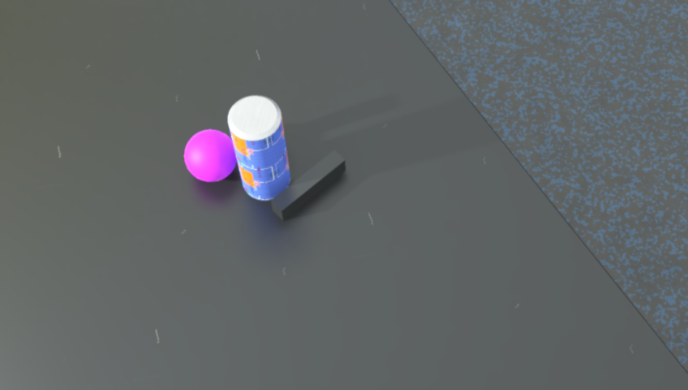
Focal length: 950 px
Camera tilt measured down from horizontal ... 62 degrees
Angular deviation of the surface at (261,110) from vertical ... 90 degrees
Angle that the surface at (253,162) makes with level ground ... 90 degrees
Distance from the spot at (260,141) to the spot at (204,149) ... 10 cm
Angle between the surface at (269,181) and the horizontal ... 90 degrees
